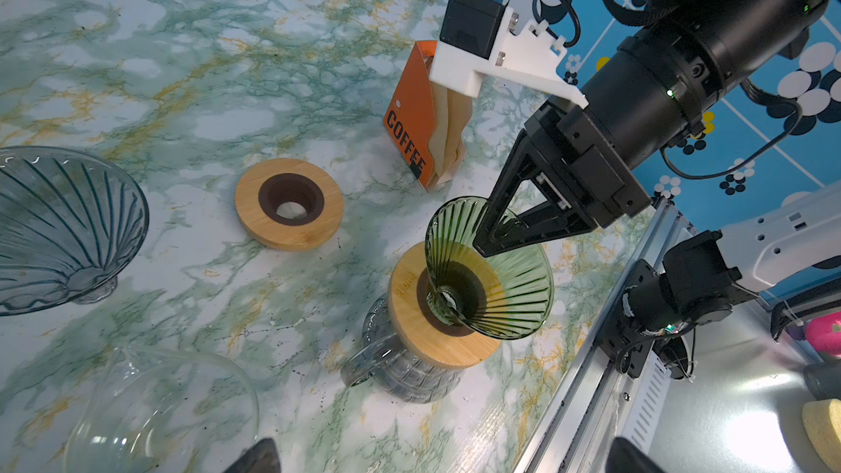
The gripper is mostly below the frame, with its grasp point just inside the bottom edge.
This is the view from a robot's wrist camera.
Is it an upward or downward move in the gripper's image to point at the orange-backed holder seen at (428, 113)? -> up
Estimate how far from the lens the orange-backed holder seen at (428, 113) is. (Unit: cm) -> 39.3 centimetres
